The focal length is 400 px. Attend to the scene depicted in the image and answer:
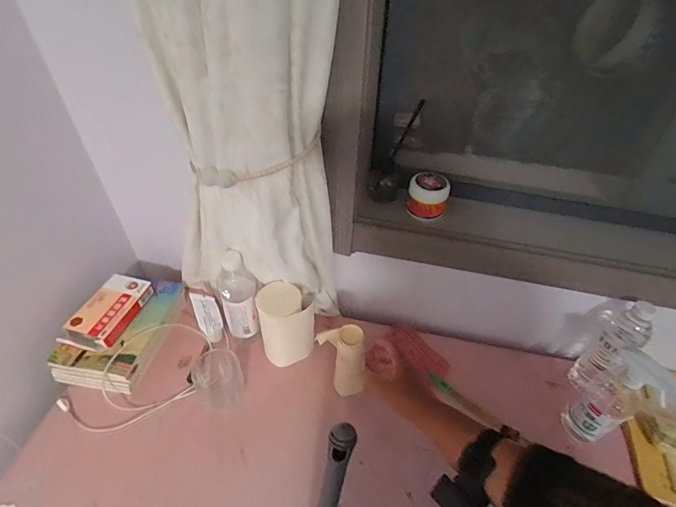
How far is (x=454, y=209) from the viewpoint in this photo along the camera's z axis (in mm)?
756

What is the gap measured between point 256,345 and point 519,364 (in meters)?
0.522

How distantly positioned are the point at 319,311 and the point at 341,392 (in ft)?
0.546

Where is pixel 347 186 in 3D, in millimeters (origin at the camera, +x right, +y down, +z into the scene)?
(17, -106, 632)

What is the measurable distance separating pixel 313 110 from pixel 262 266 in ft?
0.936

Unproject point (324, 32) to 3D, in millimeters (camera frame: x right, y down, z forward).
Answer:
(-14, -239, 431)

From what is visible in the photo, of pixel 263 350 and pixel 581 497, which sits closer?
pixel 581 497

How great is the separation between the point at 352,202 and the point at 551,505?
1.535 feet

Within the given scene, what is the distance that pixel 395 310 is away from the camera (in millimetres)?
866

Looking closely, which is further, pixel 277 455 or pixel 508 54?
pixel 508 54

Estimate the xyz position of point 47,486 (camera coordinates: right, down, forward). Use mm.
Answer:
(-429, 345, 614)

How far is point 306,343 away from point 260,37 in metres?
0.508

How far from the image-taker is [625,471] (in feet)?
2.063

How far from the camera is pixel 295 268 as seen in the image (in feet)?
2.195

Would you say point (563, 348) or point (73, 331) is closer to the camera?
point (73, 331)

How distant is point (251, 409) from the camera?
0.690 m

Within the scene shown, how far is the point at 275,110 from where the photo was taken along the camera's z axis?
0.461 metres

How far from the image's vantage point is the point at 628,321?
0.664m

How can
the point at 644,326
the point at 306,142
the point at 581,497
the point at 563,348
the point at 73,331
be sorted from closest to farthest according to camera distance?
the point at 581,497 < the point at 306,142 < the point at 644,326 < the point at 73,331 < the point at 563,348

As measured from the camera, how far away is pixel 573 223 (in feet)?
2.378

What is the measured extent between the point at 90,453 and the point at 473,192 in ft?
2.556

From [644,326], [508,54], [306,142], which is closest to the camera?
[306,142]

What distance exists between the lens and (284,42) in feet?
1.377
